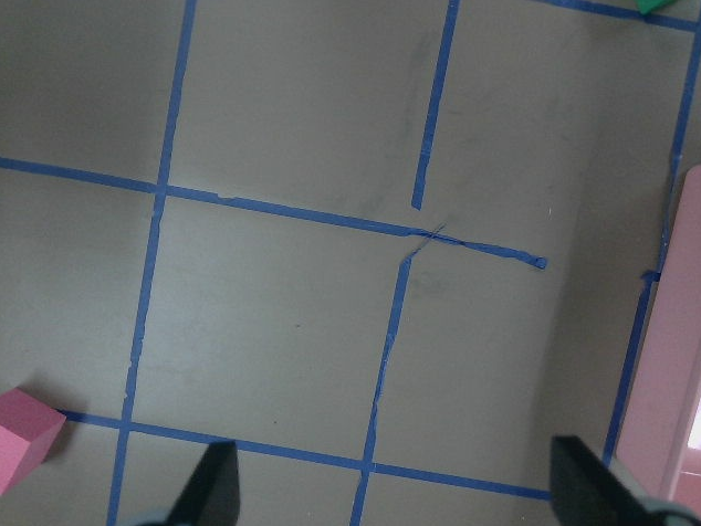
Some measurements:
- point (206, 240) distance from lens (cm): 49.0
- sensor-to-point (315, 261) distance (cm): 49.2
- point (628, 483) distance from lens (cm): 50.7
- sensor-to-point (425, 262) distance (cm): 49.2
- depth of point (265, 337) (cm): 49.7
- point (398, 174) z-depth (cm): 48.6
